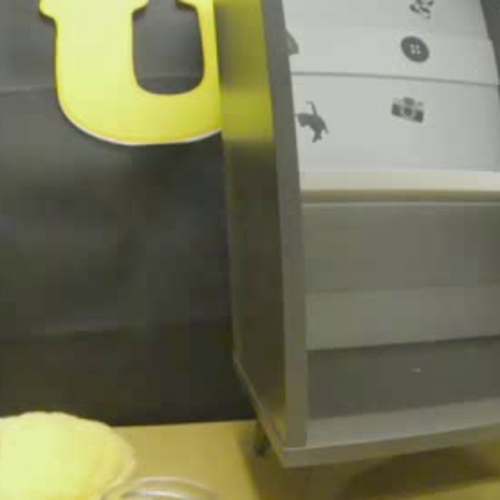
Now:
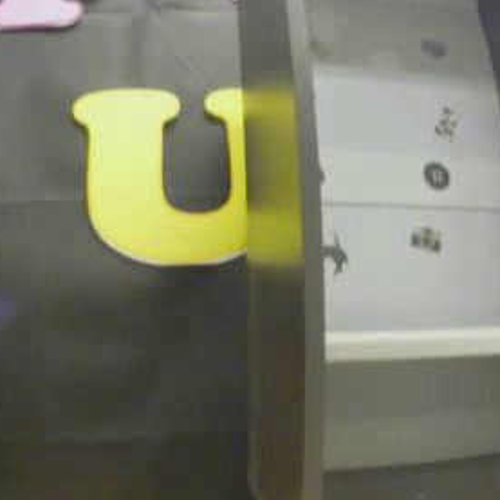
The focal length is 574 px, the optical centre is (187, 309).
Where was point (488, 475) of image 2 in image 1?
[486, 352]
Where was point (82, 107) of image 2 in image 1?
[49, 2]
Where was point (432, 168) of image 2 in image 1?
[409, 42]
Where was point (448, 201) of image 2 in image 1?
[428, 73]
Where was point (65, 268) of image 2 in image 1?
[36, 155]
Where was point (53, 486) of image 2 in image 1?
[32, 386]
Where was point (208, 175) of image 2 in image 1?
[180, 59]
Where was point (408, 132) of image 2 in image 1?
[383, 10]
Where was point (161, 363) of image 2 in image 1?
[138, 249]
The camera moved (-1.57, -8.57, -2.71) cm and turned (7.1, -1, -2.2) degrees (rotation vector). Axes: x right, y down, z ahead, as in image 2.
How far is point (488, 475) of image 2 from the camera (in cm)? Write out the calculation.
Match in image 1: (486, 352)
Lens distortion: too large to triangulate
Estimated depth ≈ 59.8 cm
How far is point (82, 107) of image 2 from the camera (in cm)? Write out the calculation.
Match in image 1: (49, 2)
Lens distortion: too large to triangulate
Estimated depth ≈ 85.1 cm
